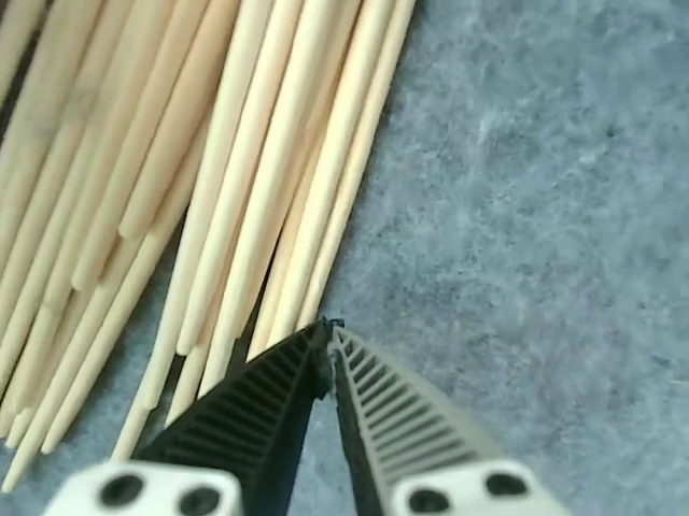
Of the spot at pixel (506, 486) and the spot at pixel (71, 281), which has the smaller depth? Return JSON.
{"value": "spot at pixel (506, 486)"}

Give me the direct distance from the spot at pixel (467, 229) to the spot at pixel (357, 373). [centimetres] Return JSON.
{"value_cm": 4}

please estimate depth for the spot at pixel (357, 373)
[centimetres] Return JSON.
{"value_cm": 11}

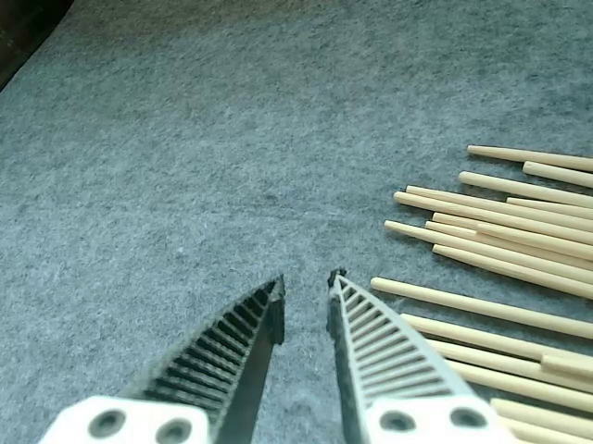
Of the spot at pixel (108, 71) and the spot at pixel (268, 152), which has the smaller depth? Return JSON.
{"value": "spot at pixel (268, 152)"}

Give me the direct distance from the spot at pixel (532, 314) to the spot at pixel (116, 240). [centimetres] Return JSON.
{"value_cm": 23}

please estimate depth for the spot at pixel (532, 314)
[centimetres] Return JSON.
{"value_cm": 16}

